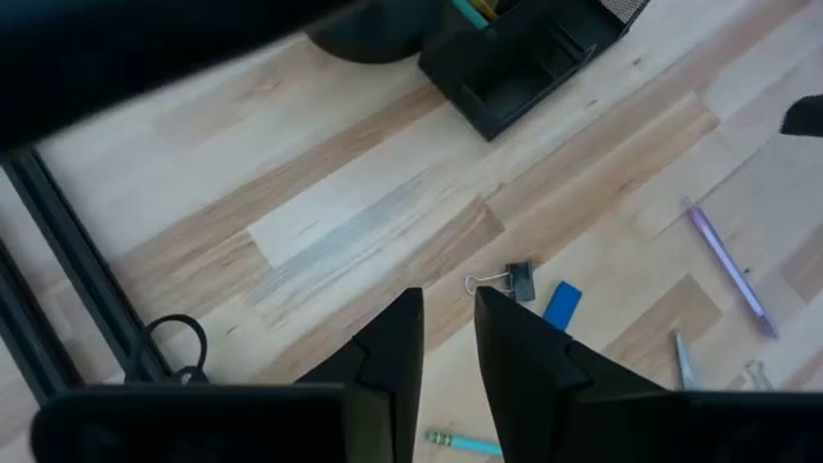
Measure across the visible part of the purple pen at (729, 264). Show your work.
Actual size: about 14.2 cm
Endpoints: (689, 205), (778, 336)
Apparent size = sqrt((778 - 689)^2 + (336 - 205)^2) = 158 px
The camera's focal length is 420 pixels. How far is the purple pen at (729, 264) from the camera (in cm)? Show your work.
Distance = focal length * actual size / apparent size = 420 * 14.2 / 158 = 37.7 cm
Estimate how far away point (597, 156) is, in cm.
40.4
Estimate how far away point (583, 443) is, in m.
0.053
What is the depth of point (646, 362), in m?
0.361
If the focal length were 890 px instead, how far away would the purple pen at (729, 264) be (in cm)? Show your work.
Distance = focal length * actual size / apparent size = 890 * 14.2 / 158 = 80.0 cm
